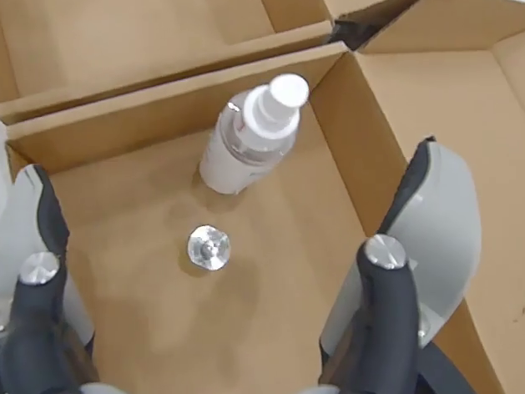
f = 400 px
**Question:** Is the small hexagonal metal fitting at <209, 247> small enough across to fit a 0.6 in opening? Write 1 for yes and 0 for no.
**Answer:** 0

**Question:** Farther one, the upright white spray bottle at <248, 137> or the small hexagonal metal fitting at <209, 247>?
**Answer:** the small hexagonal metal fitting

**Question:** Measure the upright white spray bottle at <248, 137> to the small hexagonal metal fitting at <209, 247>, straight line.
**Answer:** roughly 0.109 m

